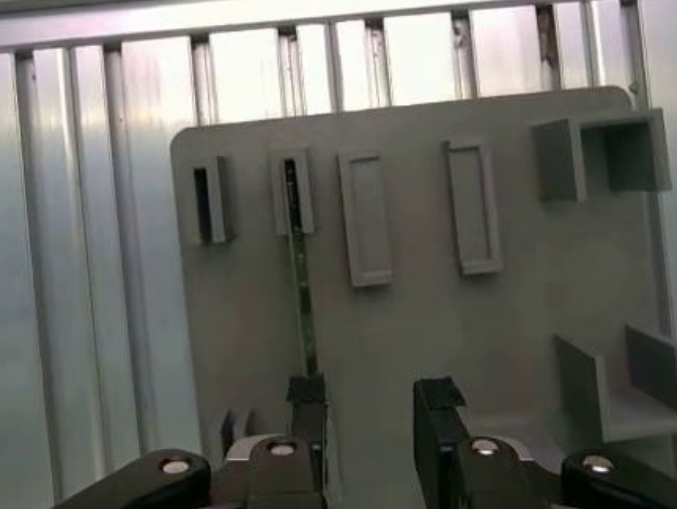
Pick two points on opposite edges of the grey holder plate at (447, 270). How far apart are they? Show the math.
Actual size ≈ 20.7 cm
Edges: (192, 341), (656, 293)
Size in the image = √((656 - 192)² + (341 - 293)²) = 466 px
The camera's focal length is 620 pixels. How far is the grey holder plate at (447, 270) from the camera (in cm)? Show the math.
Depth = focal length × actual size / size in the image = 620 × 20.7 / 466 = 27.5 cm
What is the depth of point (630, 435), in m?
0.238
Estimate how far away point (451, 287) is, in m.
0.274
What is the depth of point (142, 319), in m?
0.281
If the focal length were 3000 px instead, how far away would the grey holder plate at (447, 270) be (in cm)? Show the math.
Depth = focal length × actual size / size in the image = 3000 × 20.7 / 466 = 133.3 cm
